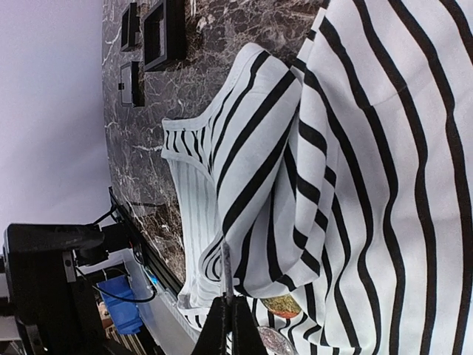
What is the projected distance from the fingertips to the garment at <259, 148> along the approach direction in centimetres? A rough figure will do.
About 6 centimetres.
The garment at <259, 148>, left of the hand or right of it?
Right.
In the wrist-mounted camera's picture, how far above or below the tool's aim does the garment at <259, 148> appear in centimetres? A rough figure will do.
5 centimetres up.
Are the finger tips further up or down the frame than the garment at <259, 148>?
Down.
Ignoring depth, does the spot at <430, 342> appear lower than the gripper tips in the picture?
Yes.
